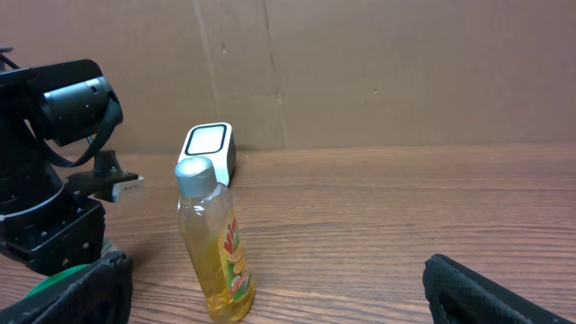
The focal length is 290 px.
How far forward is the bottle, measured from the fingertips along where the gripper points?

12.8 cm

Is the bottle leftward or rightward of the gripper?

Left

